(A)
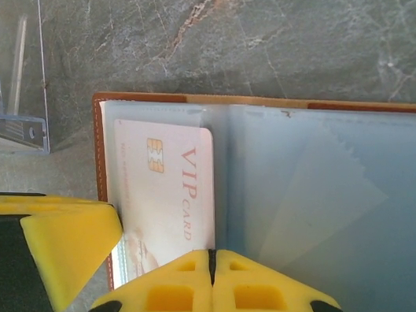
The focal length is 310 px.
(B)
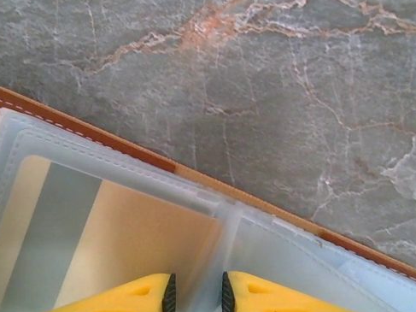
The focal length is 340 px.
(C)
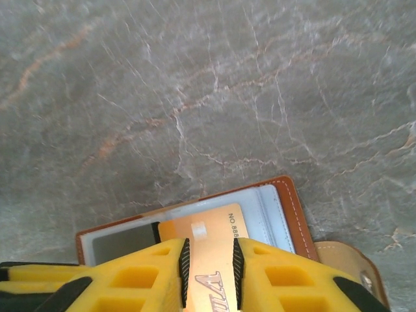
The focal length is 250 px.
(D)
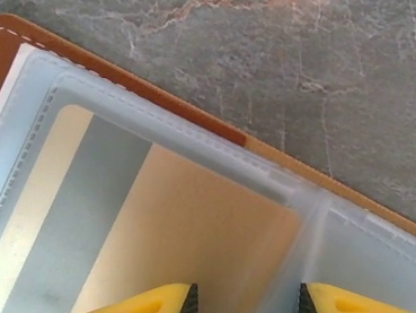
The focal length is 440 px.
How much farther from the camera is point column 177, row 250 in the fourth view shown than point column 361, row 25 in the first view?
3.0 centimetres
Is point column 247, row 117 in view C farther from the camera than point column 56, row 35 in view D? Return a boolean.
true
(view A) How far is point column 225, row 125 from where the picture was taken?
8.9 centimetres
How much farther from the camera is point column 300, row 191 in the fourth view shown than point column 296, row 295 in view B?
2.0 centimetres
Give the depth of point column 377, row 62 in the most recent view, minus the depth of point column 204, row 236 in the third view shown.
-6.1 centimetres
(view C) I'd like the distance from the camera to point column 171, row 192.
17.3 centimetres
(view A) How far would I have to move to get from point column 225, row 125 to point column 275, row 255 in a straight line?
3.9 centimetres
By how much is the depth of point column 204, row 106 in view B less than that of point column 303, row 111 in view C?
6.1 centimetres
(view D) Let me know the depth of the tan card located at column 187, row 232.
9.9 centimetres
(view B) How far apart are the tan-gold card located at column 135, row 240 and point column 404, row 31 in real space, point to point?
8.9 centimetres
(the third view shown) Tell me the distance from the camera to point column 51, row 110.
21.3 centimetres
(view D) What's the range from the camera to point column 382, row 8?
8.7 centimetres
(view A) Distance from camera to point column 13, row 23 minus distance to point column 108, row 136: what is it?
6.4 centimetres
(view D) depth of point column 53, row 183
10.1 centimetres
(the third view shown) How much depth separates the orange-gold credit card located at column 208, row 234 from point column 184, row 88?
2.8 centimetres
